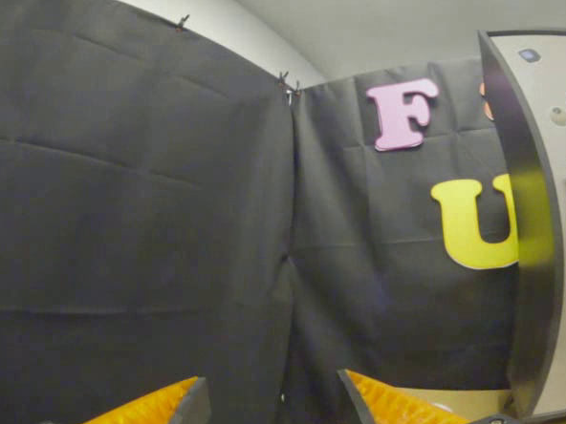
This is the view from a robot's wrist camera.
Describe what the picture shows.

Dark cloth hangs across the walls, with large colourful letters including a pink F and a yellow U on the right, beside a pale panel with a dark edge, and two orange gripper fingers at the bottom.

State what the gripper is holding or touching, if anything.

The gripper doesn't appear to be holding or touching anything.

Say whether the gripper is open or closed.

It is open.

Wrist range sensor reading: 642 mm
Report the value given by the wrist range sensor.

The wrist range sensor reads 642 mm.

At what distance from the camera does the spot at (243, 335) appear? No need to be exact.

~87 centimeters

